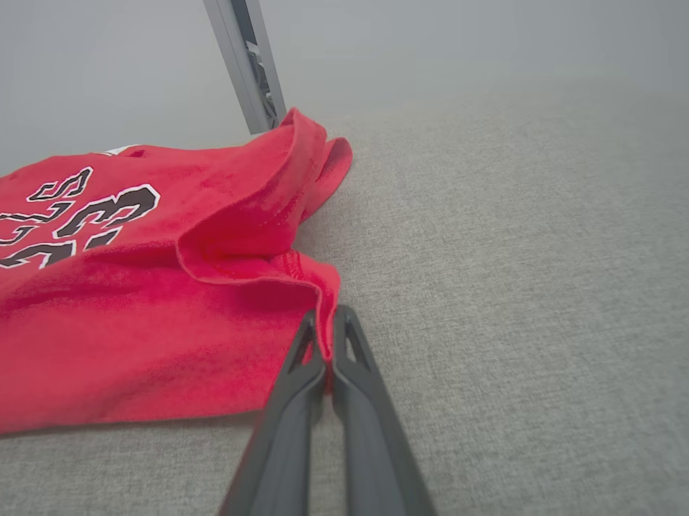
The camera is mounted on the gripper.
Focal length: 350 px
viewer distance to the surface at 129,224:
178mm.
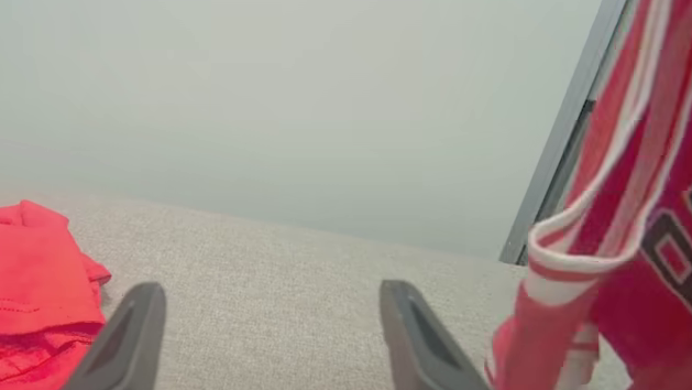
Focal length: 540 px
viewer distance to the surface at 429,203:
778mm.
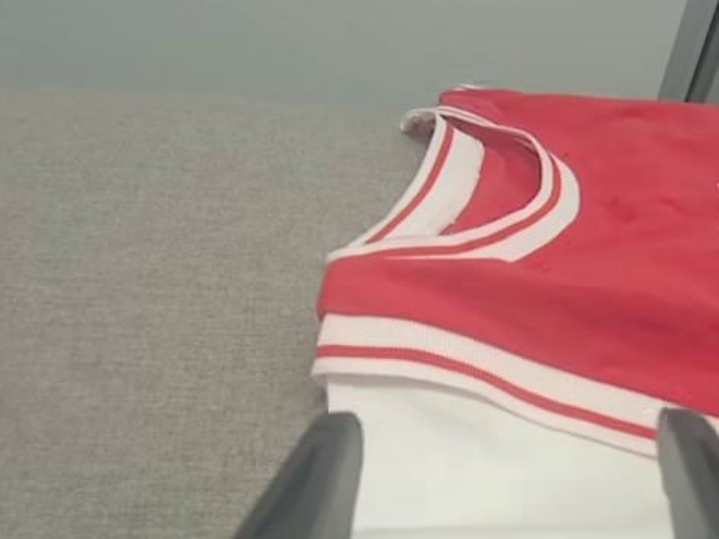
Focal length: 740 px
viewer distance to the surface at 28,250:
241mm.
